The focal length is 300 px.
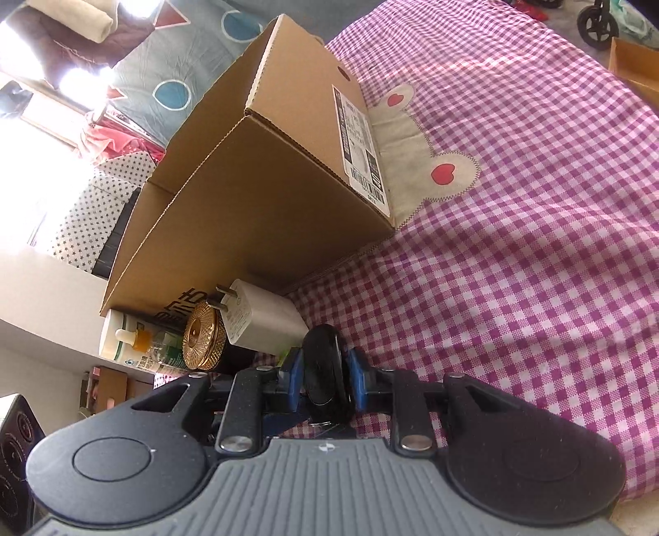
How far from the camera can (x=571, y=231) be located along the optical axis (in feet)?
0.32

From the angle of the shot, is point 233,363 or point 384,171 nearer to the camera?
point 384,171

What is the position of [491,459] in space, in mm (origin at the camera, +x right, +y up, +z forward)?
(32, -35, 47)

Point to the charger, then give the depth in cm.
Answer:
(263, 317), 17.2 cm

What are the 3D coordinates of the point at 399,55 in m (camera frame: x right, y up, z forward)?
(0.072, 0.225, 0.240)

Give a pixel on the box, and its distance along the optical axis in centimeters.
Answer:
[267, 206], 14.6 centimeters

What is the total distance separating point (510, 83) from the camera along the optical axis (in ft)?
0.47

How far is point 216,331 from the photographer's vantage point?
0.20m

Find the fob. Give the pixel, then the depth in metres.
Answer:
(328,370), 0.139 metres

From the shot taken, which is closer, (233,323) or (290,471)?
(290,471)

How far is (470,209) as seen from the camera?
0.460ft

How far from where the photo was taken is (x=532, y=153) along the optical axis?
4.88 inches

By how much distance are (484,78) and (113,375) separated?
1181 mm

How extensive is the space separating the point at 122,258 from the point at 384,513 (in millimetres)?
370

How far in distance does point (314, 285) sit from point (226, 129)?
0.750 feet

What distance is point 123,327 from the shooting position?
236mm

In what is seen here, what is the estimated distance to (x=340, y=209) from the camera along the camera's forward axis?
0.15 m

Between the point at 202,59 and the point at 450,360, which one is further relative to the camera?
the point at 202,59

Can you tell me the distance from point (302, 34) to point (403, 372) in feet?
0.87

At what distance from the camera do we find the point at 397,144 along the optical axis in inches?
7.77
